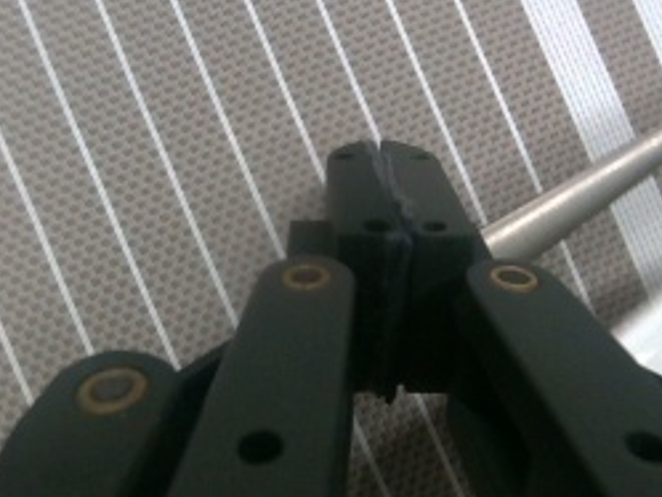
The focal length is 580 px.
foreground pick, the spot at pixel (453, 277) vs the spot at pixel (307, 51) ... spot at pixel (453, 277)
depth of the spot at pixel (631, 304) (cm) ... 11
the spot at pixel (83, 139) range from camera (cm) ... 10
